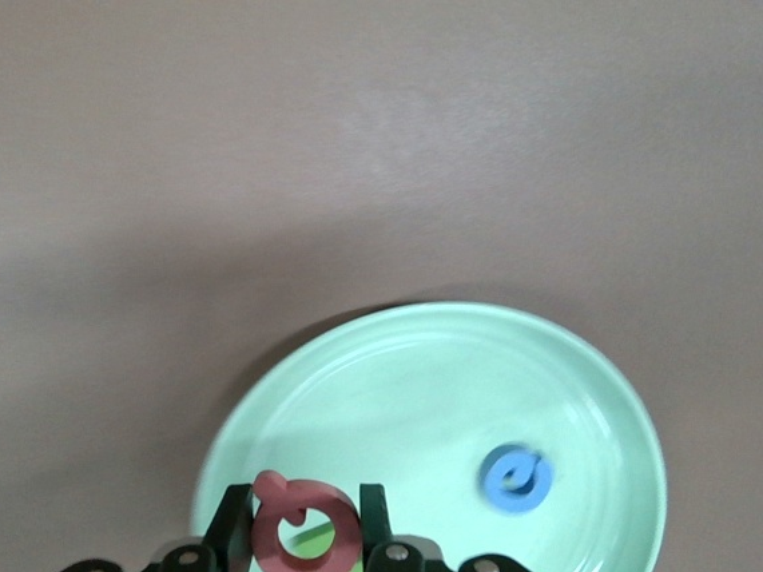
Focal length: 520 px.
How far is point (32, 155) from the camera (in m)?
0.198
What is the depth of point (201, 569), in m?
0.111
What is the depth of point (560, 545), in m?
0.240
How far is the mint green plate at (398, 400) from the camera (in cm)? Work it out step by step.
True span ~ 17.8 cm
Edges: (246, 396), (665, 492)
Span in the image = sqrt((665 - 246)**2 + (492 - 396)**2) = 430 px
Depth = focal length * true span / span in the image = 520 * 17.8 / 430 = 21.5 cm
